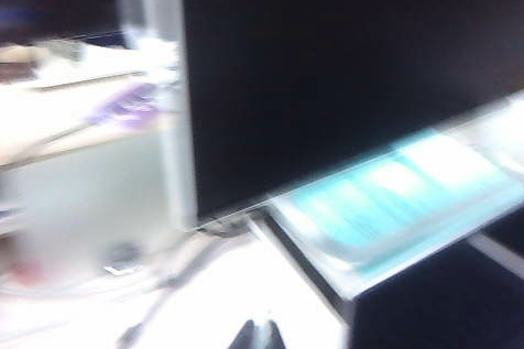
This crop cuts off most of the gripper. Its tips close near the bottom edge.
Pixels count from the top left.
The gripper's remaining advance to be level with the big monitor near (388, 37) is 35 centimeters.
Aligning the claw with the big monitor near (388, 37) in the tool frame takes 7 centimeters to the right and 5 centimeters down.
